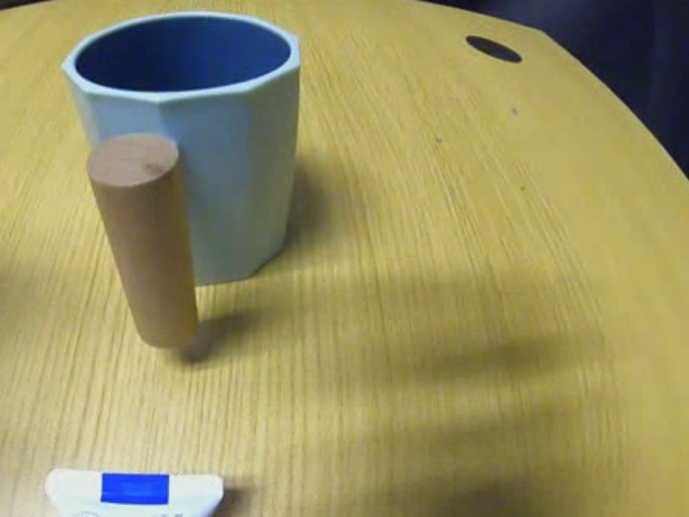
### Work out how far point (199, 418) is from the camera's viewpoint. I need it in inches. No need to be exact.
6 in.

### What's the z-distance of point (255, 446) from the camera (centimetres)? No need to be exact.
16 cm.

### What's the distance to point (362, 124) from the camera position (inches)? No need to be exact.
11 in.

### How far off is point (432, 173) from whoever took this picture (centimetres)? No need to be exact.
27 cm.

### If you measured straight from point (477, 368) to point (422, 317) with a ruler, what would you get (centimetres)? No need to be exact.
3 cm.

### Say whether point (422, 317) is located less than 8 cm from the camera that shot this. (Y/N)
N.

